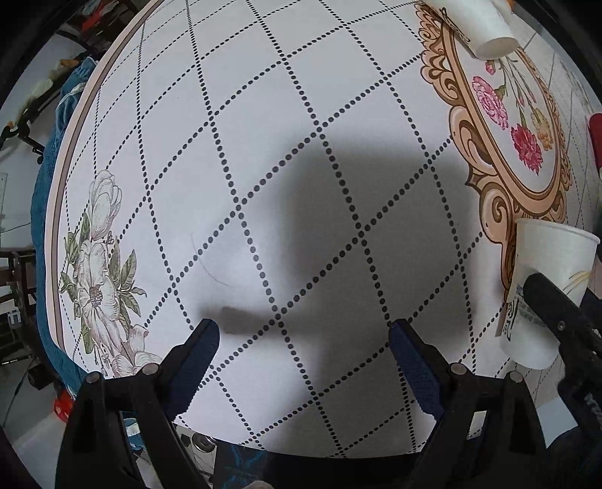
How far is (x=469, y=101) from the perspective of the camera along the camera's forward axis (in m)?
0.136

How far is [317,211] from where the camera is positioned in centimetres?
15.0

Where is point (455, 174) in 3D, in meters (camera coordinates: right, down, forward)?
(0.119, -0.063, 0.144)

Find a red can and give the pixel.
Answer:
(594, 138)

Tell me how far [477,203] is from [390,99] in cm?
10.8

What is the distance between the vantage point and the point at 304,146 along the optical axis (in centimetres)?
14.7

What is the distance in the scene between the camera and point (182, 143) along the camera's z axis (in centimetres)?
14.9

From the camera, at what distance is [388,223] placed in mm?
149

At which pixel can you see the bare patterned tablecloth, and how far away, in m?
(263, 150), 0.148 m

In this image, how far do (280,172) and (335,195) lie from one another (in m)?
0.040

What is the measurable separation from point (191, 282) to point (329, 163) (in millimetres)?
131

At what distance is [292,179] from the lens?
0.488 ft

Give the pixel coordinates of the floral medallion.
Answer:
(516, 112)

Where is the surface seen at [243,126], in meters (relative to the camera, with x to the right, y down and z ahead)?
(-0.044, -0.095, 0.147)

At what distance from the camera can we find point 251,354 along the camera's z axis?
15.9 centimetres

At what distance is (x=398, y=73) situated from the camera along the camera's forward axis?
5.43 inches

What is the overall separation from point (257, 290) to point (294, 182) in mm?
77
